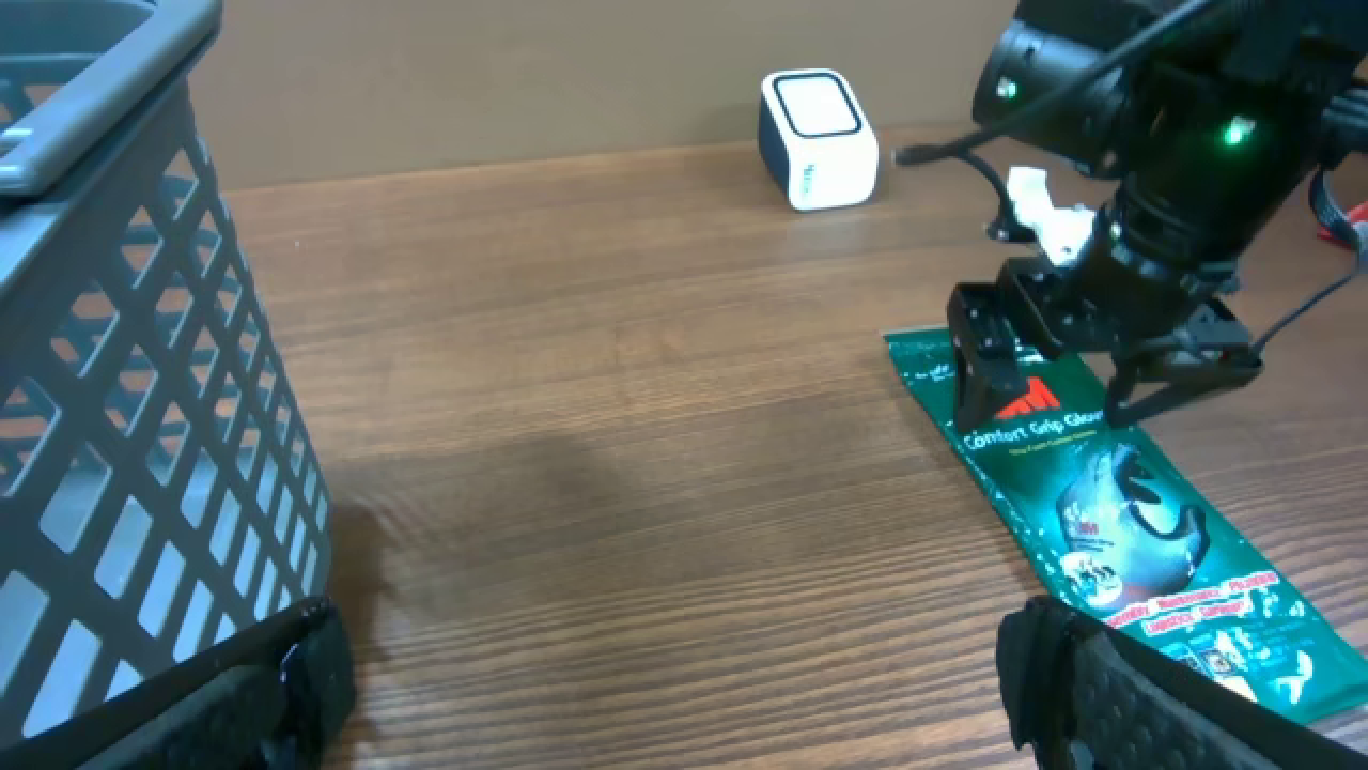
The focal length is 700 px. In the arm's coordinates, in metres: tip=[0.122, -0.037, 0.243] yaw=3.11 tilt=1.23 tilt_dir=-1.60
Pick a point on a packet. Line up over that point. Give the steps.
Packet: at (1146, 563)
Spot straight below the gripper: below the picture
Gap right in the picture ≈ 0.261 m
Gap up in the picture ≈ 0.158 m
Picture right, in the arm's axes = (cos(yaw), sin(yaw)) = (cos(3.11), sin(3.11)) = (-1.000, 0.032)
Picture up, in the arm's axes = (-sin(yaw), cos(yaw)) = (-0.032, -1.000)
Move = gap right * picture right + gap up * picture up = 0.261 * (-1.000, 0.032) + 0.158 * (-0.032, -1.000) = (-0.266, -0.150) m
New position = tip + move = (0.122, -0.037) + (-0.266, -0.150) = (-0.144, -0.187) m
Distance to move = sqrt((-0.266)^2 + (-0.150)^2) = 0.305 m
Lined up before the move (within 0.02 m)? 0.305 >= 0.02, so no
